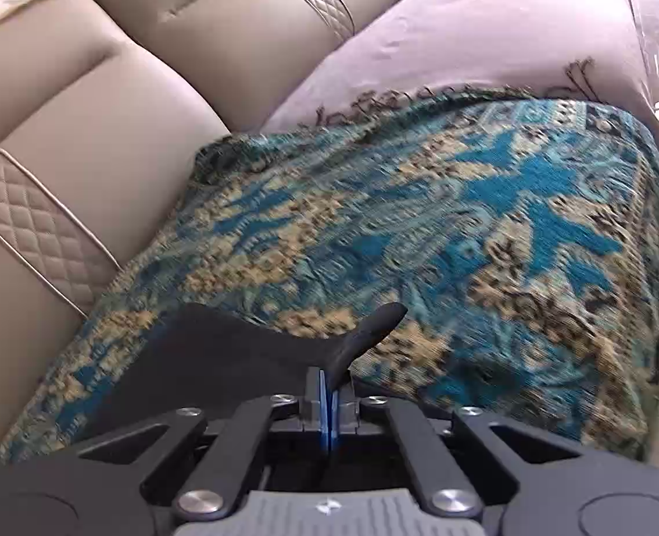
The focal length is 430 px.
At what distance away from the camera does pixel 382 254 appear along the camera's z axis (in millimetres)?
261

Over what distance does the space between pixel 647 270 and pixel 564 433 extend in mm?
113

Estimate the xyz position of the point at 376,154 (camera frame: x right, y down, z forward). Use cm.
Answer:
(4.1, -9.7, 36.2)

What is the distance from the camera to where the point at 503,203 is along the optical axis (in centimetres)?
25.2

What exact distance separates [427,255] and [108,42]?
60.5 cm

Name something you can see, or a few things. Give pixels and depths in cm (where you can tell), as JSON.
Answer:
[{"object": "blanket", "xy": [451, 227], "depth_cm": 25.4}, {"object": "black pants", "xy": [230, 350]}, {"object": "lilac cover", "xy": [480, 18], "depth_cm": 51.7}, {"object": "beige leather sofa backrest", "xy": [44, 93], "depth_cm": 47.2}]

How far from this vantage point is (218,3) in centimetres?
64.5

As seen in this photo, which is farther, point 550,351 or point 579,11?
point 579,11

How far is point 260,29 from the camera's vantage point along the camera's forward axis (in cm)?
67.1

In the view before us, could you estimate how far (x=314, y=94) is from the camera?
0.619 metres

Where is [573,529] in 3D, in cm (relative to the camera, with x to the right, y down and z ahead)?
(3.3, 3.6, 4.4)

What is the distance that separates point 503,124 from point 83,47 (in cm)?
58.9

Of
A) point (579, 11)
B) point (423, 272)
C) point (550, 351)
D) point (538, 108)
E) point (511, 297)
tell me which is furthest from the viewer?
point (579, 11)

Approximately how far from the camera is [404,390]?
0.629 feet

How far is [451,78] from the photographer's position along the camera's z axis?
17.31 inches

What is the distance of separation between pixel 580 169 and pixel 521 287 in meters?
0.110

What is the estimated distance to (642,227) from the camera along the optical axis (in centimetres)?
20.6

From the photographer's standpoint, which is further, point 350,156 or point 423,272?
point 350,156
